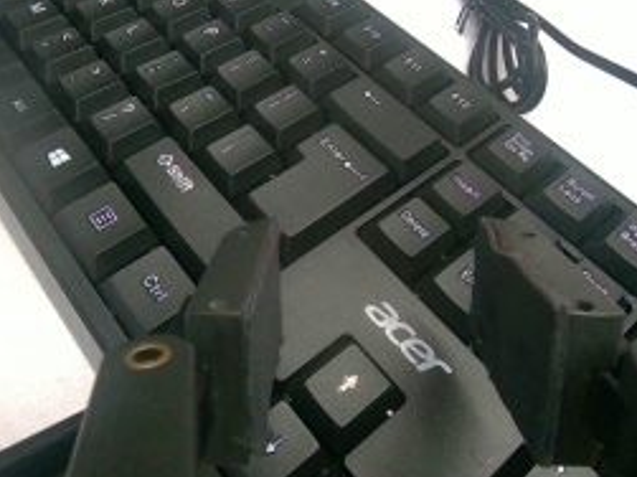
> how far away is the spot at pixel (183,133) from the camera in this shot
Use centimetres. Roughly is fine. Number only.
15
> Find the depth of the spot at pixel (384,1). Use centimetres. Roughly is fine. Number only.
22
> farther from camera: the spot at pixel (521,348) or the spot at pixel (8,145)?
spot at pixel (8,145)
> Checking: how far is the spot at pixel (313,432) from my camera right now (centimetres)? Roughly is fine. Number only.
11
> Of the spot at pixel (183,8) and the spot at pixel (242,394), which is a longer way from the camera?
spot at pixel (183,8)
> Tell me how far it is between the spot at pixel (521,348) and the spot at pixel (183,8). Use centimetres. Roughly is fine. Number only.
15
